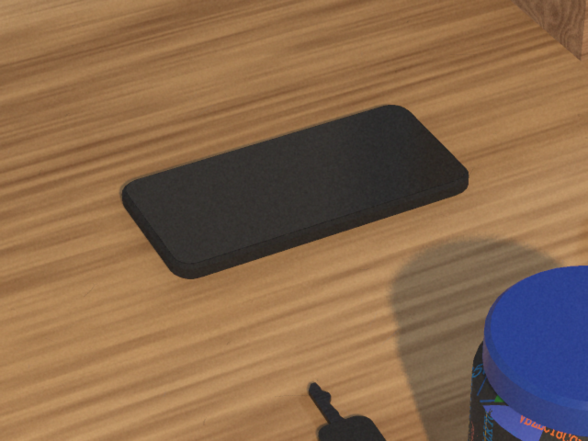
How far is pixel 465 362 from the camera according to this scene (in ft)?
2.478

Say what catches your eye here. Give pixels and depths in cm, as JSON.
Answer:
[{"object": "phone", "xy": [292, 190], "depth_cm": 83.3}]

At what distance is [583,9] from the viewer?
91.1 cm

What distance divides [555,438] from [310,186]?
0.254 meters

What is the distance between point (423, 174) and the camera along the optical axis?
841mm

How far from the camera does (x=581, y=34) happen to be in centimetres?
92.0

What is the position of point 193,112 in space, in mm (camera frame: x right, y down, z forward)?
(-47, -50, 896)

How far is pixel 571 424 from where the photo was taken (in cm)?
60.1

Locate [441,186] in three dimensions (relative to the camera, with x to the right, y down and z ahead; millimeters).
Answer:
(64, -15, 835)

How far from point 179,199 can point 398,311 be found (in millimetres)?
114

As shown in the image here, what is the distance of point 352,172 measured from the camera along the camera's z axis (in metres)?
0.843

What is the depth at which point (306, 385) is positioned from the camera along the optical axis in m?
0.746

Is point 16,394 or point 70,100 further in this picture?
point 70,100

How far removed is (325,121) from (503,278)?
137 mm

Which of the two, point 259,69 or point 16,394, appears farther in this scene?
point 259,69

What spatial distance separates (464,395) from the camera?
2.429ft
